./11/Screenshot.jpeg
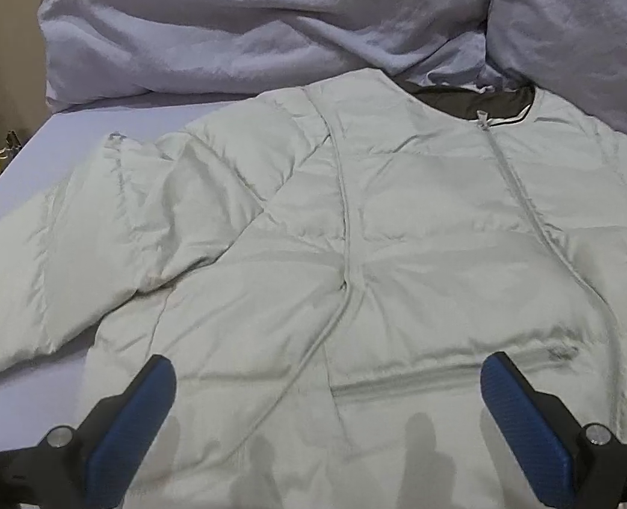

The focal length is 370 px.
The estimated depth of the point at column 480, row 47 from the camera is 37.4 cm.
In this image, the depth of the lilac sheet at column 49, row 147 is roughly 37.9 cm.
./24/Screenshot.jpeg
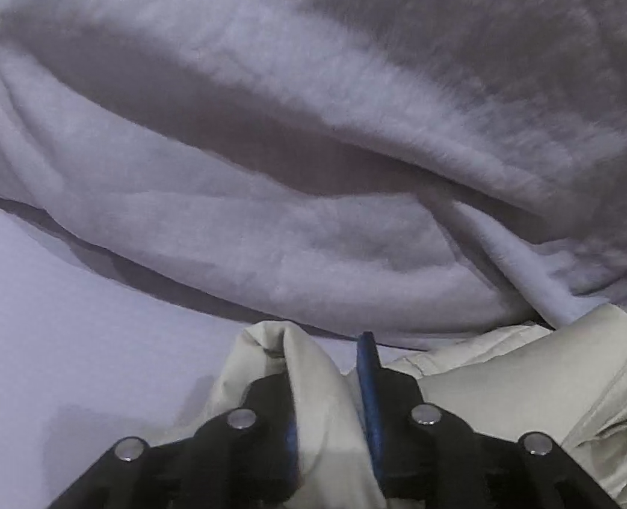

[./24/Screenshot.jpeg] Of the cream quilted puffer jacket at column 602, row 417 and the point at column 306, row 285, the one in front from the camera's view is the cream quilted puffer jacket at column 602, row 417.
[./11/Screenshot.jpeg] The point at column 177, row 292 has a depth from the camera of 20.7 cm.
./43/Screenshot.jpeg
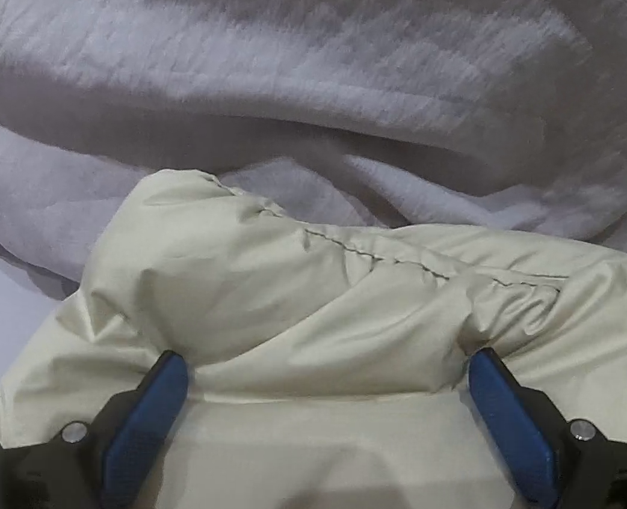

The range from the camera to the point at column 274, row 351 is 10.0 cm.
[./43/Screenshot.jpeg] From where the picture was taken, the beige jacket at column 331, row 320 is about 9.9 cm away.
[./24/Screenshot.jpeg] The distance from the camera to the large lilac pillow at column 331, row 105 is 13.9 cm.
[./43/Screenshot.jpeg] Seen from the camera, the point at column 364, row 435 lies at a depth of 9.3 cm.
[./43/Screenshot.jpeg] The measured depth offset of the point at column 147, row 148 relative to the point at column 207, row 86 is 2.4 cm.
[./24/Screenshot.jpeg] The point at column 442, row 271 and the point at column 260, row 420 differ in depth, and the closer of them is the point at column 260, row 420.
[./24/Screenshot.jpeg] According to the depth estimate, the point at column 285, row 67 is 13.3 cm from the camera.
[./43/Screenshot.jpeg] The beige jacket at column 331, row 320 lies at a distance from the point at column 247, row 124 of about 8.6 cm.
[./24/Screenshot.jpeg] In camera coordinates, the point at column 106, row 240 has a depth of 18.0 cm.
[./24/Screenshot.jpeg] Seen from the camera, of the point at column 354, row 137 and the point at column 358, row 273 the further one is the point at column 358, row 273.
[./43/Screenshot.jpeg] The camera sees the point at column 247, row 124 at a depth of 13.9 cm.
